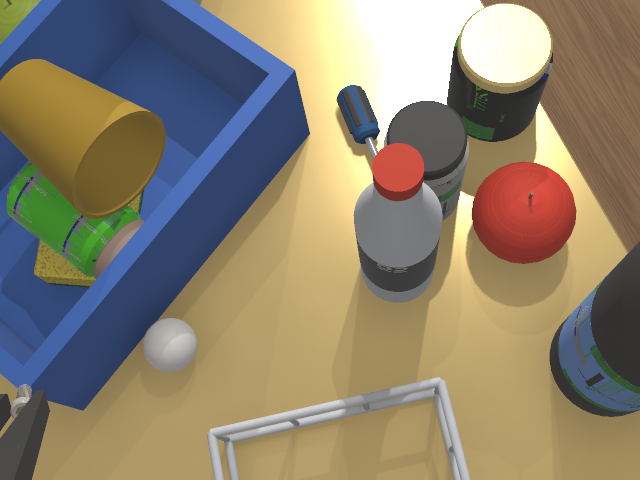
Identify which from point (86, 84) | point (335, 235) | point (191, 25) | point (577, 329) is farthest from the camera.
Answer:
point (335, 235)

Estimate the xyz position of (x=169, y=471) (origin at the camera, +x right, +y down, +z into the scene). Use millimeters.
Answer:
(-119, 183, 702)

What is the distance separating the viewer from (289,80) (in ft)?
2.17

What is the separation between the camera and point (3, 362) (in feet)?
2.01

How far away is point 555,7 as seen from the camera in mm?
1594

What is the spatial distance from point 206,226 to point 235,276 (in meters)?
0.06

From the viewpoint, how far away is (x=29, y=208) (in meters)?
0.67

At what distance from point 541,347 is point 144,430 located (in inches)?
12.76

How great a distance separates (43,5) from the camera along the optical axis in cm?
69.1

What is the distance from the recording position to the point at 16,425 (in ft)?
1.48

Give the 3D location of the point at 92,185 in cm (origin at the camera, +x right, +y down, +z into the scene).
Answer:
(-17.3, -4.1, 67.5)

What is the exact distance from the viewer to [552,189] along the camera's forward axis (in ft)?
2.19

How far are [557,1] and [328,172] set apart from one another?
3.302 feet

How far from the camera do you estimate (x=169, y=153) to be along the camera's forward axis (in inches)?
30.52

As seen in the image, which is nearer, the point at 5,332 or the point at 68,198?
the point at 68,198

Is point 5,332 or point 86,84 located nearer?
point 86,84

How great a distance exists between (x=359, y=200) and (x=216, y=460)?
0.21 metres
